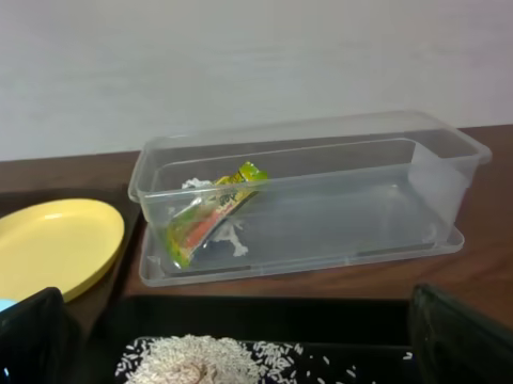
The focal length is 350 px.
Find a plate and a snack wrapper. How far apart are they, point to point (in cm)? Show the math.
Plate: pixel (48, 245), depth ≈ 39.8 cm
Snack wrapper: pixel (196, 222), depth ≈ 33.4 cm
Offset across the image ≈ 18.0 cm
Depth offset = 39.8 - 33.4 = 6.4 cm
Total distance = √(offset across the image² + depth offset²) = √(18.0² + 6.4²) = 19.1 cm
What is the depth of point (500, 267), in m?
0.318
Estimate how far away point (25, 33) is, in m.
0.527
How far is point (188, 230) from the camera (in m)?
0.337
